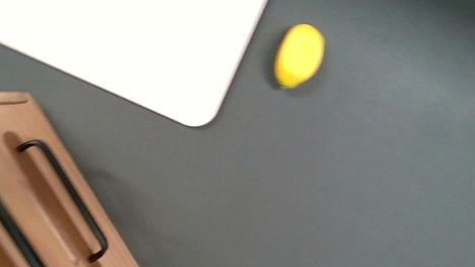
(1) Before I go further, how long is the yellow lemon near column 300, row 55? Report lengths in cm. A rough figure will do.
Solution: approx. 8cm
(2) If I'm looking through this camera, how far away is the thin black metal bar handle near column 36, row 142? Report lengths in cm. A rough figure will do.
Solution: approx. 46cm
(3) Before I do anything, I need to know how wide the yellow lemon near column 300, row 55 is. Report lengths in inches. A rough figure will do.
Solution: approx. 2in
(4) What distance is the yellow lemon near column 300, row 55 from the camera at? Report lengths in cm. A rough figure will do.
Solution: approx. 50cm
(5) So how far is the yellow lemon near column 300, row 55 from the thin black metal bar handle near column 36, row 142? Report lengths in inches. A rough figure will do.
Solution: approx. 14in
